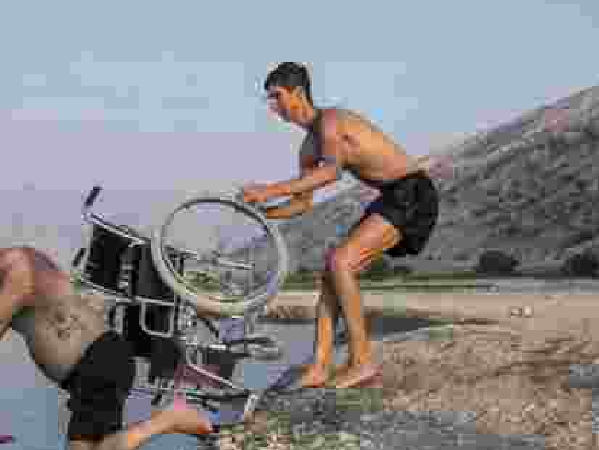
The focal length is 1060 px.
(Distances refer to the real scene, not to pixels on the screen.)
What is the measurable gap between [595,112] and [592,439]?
7790cm

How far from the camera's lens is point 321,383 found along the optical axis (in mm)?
8506

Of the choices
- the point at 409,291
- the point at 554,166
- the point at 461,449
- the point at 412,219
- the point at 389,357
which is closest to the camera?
the point at 461,449

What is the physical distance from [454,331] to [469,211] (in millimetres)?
52584

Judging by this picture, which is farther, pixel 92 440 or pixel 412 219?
pixel 412 219

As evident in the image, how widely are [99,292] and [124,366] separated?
0.67 metres

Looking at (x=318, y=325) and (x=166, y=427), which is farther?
(x=318, y=325)

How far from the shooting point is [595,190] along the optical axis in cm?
5436

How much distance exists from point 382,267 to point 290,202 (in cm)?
4696

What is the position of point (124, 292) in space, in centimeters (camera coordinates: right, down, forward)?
(-124, 48, 741)

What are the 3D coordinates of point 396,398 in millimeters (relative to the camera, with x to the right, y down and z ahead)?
(718, 1302, 8005)

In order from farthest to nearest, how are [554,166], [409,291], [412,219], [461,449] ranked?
[554,166] > [409,291] > [412,219] > [461,449]

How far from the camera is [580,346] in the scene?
9.24 metres

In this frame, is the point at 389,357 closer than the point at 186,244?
No

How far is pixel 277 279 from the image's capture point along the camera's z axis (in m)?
7.30

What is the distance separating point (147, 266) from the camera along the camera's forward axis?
24.3ft

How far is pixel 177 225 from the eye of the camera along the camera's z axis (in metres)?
7.36

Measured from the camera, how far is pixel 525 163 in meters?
68.0

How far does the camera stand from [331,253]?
8404mm

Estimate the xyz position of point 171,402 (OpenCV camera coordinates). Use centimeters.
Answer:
(-92, 129, 753)

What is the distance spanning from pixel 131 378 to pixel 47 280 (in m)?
0.87

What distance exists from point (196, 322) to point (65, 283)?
1.09 m

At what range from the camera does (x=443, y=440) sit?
682 cm
